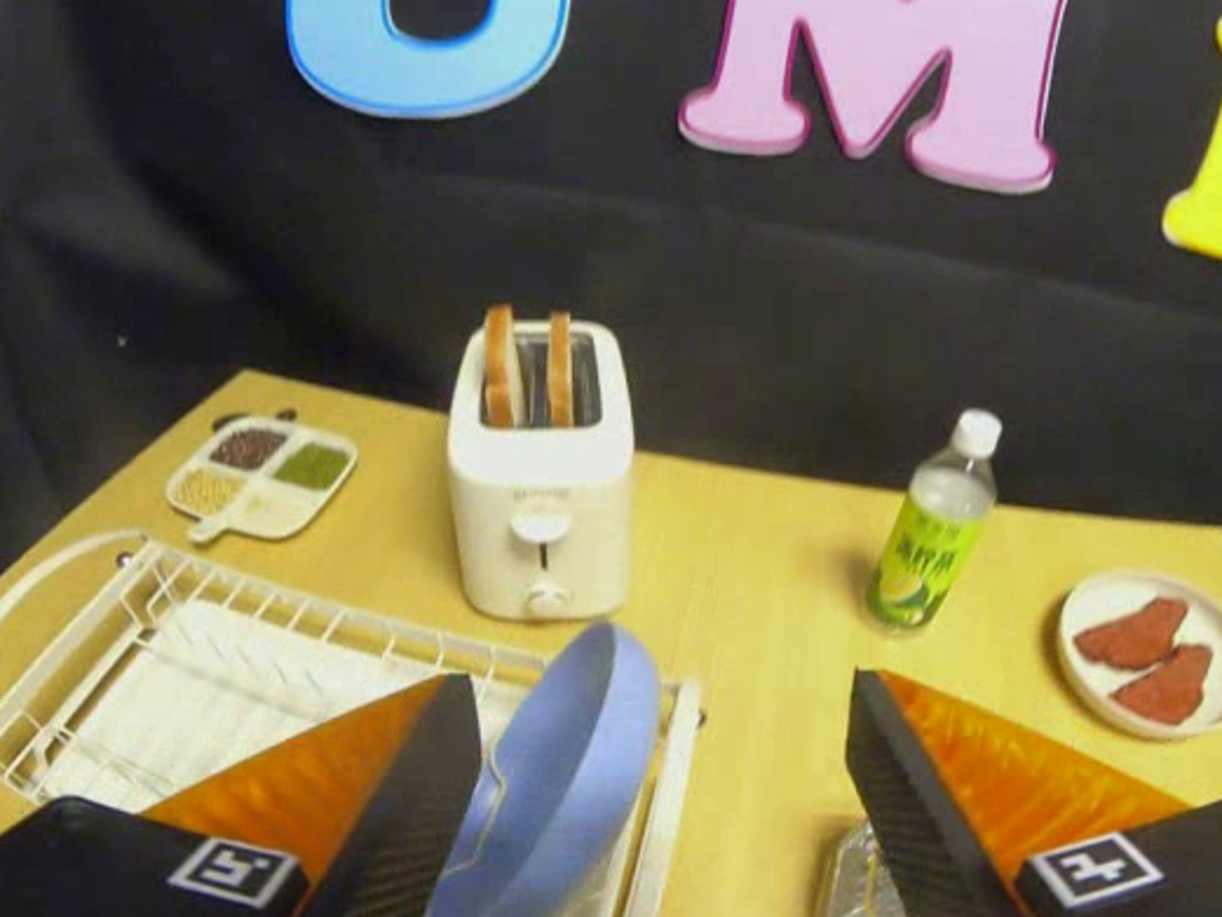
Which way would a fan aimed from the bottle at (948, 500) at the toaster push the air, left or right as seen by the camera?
left
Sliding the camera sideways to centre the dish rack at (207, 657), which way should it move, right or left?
left
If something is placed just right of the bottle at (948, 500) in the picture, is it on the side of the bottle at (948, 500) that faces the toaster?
no
